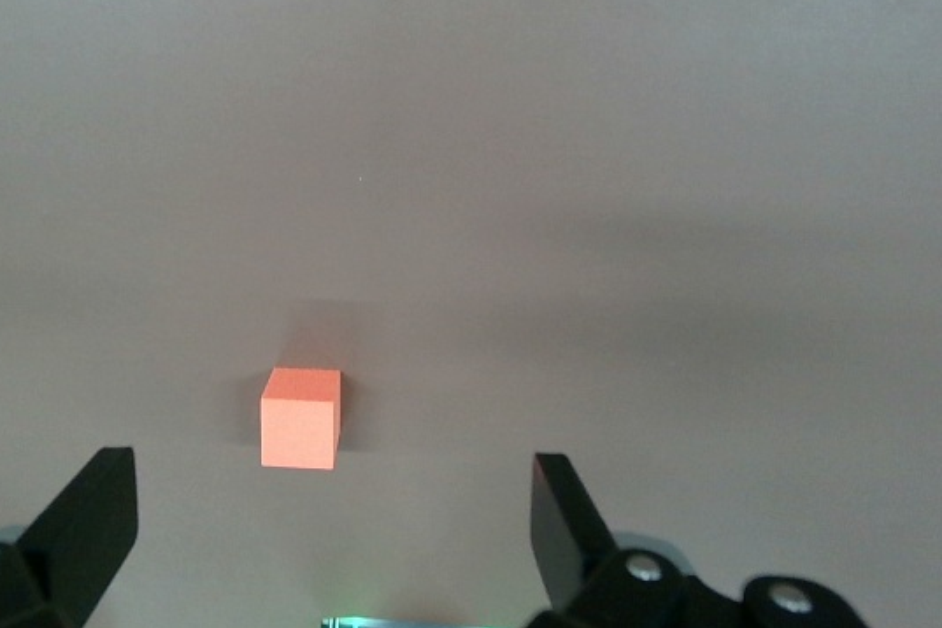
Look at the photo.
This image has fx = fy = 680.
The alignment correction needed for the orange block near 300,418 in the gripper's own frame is 55 mm left and 151 mm down.
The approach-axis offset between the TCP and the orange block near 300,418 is 383 mm.
